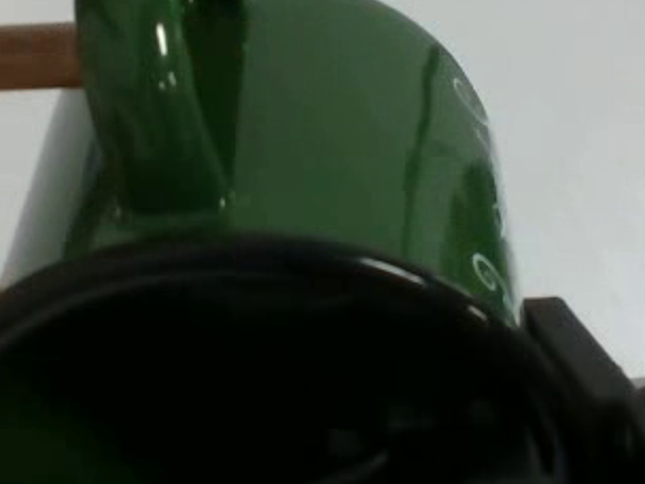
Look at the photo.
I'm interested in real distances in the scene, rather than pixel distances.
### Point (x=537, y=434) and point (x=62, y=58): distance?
8.1 centimetres.

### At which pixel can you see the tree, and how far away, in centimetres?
Tree not visible.

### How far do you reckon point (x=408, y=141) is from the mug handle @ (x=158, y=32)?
4.6 centimetres.

